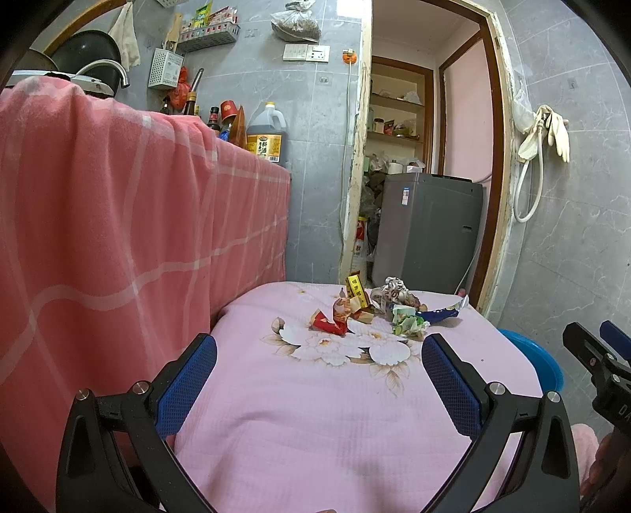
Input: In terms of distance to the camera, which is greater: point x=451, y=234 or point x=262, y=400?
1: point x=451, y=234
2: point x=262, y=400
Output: 1
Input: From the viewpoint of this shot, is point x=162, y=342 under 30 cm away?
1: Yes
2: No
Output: 1
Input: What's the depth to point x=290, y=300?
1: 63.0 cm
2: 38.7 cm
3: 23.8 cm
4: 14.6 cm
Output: 2
